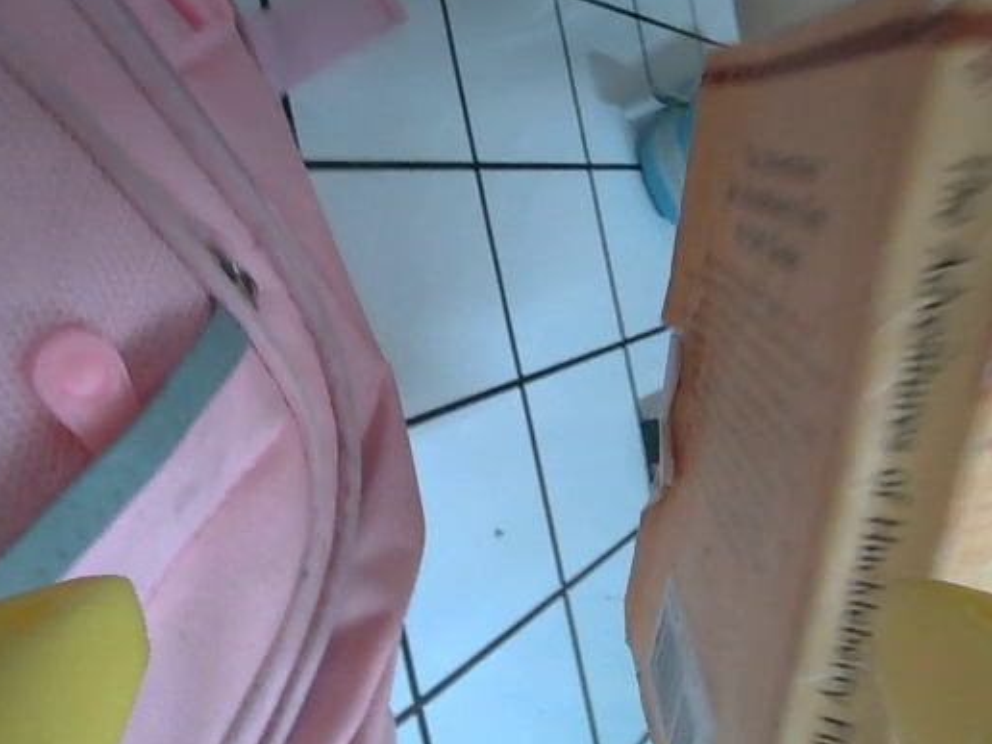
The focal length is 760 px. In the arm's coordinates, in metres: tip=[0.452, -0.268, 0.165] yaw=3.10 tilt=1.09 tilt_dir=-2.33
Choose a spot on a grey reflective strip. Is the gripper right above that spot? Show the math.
Grey reflective strip: pixel (85, 510)
Spot straight below the gripper: (154, 586)
Error right in the picture ≈ -0.021 m
Error up in the picture ≈ 0.013 m
Picture right, in the arm's axes = (cos(yaw), sin(yaw)) = (cos(3.10), sin(3.10)) = (-0.999, 0.042)
Picture up, in the arm's axes = (-sin(yaw), cos(yaw)) = (-0.042, -0.999)
Move = error right × picture right + error up × picture up = -0.021 × (-0.999, 0.042) + 0.013 × (-0.042, -0.999) = (0.020, -0.014) m
Goal = tip + move = (0.452, -0.268) + (0.020, -0.014) = (0.472, -0.282) m
Length of the move = √(0.020² + (-0.014)²) = 0.024 m
Lined up (within 0.02 m)? 0.024 ≥ 0.02, so no
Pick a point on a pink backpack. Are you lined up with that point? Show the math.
Pink backpack: pixel (141, 385)
Spot straight below the gripper: (154, 586)
Error right in the picture ≈ -0.012 m
Error up in the picture ≈ 0.037 m
Picture right, in the arm's axes = (cos(yaw), sin(yaw)) = (cos(3.10), sin(3.10)) = (-0.999, 0.042)
Picture up, in the arm's axes = (-sin(yaw), cos(yaw)) = (-0.042, -0.999)
Move = error right × picture right + error up × picture up = -0.012 × (-0.999, 0.042) + 0.037 × (-0.042, -0.999) = (0.010, -0.037) m
Goal = tip + move = (0.452, -0.268) + (0.010, -0.037) = (0.462, -0.305) m
Length of the move = √(0.010² + (-0.037)²) = 0.038 m
Lined up (within 0.02 m)? 0.038 ≥ 0.02, so no
